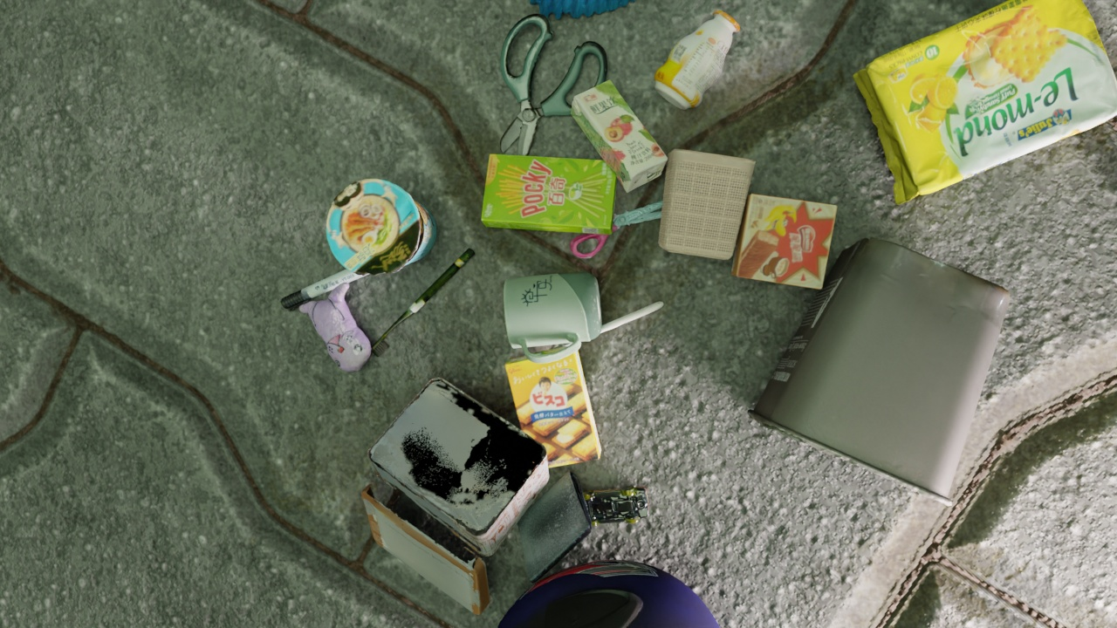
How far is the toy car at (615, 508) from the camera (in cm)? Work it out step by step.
Opposite edges: (587, 509), (647, 503)
Physical size ≈ 7.4 cm
Size in the image = sqrt((647 - 587)^2 + (509 - 503)^2) = 60 px
Focal length ≈ 800 px
Distance = focal length * physical size / size in the image = 800 * 7.4 / 60 = 98.7 cm
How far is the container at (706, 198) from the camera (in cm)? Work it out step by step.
Opposite edges: (713, 153), (698, 256)
Physical size ≈ 11.8 cm
Size in the image = sqrt((713 - 698)^2 + (256 - 153)^2) = 104 px
Distance = focal length * physical size / size in the image = 800 * 11.8 / 104 = 90.8 cm
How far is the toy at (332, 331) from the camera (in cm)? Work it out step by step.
Opposite edges: (322, 299), (359, 369)
Physical size ≈ 10.0 cm
Size in the image = sqrt((359 - 322)^2 + (369 - 299)^2) = 79 px
Distance = focal length * physical size / size in the image = 800 * 10.0 / 79 = 101.3 cm
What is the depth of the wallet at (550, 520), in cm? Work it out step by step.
Opposite edges: (569, 472), (530, 581)
Physical size ≈ 13.7 cm
Size in the image = sqrt((569 - 530)^2 + (581 - 472)^2) = 116 px
Distance = focal length * physical size / size in the image = 800 * 13.7 / 116 = 94.5 cm
